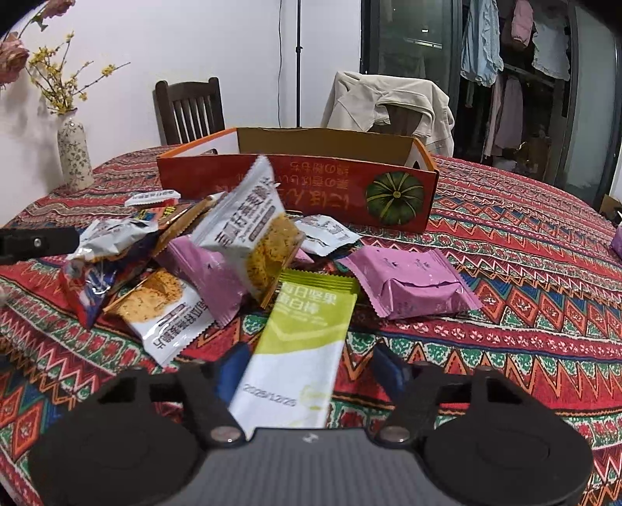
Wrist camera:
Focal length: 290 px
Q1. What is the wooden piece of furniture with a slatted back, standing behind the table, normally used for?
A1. Sitting on

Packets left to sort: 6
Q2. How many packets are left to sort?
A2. There are 6 packets left to sort.

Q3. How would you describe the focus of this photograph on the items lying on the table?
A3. The items on the table are reasonably sharp and easy to make out.

Q4. Order the point at 285,277 and the patterned tablecloth at 525,241 by distance to the camera: which is closest?
A4. point at 285,277

Q5. Farther one, the point at 283,240 or the orange box at 295,186?
A5. orange box at 295,186

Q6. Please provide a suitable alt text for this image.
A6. A robotic gripper faces assorted wrapped snacks and an open cardboard box on a table with a colourful patterned cloth.

